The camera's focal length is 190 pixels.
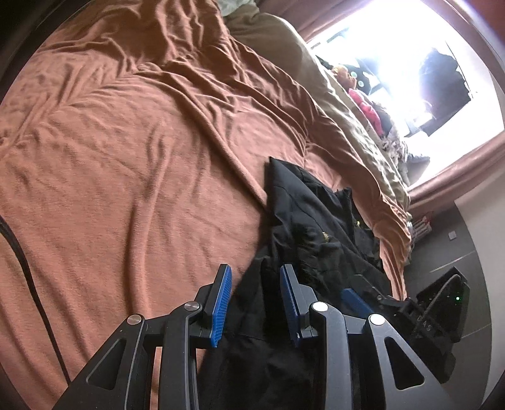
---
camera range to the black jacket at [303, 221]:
28.1 centimeters.
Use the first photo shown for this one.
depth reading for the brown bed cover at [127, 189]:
15.6 centimeters.
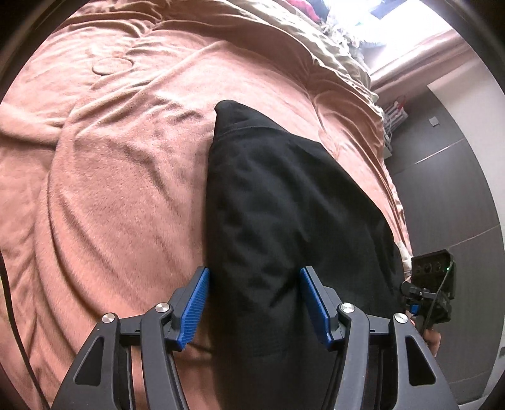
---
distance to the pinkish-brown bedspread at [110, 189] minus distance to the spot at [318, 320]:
3.0 centimeters.
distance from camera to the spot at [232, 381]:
9.2 centimeters.
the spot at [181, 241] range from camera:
12.7 centimeters.
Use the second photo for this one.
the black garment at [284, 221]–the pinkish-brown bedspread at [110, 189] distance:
12.3 centimeters.
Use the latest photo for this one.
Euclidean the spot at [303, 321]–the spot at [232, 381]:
6.3 centimeters.
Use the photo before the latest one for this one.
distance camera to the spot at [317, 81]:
65.8 centimeters.
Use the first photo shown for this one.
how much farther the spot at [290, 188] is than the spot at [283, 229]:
5.5 centimeters.
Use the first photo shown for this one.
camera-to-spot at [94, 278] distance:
10.6 centimeters.
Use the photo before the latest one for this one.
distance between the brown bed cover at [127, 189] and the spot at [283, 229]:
18.3 centimeters.
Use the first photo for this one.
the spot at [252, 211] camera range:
25.6 centimeters.
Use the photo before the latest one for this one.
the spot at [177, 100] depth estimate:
25.2 centimeters.
